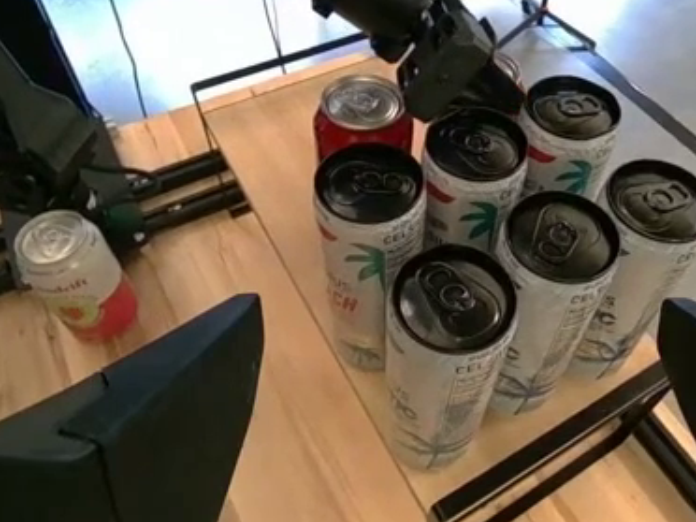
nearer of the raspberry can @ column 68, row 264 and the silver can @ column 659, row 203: the silver can
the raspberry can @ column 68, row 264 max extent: 12.8 centimeters
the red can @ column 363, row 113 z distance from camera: 38.5 centimeters
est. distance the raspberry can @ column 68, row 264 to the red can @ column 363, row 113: 28.3 centimeters
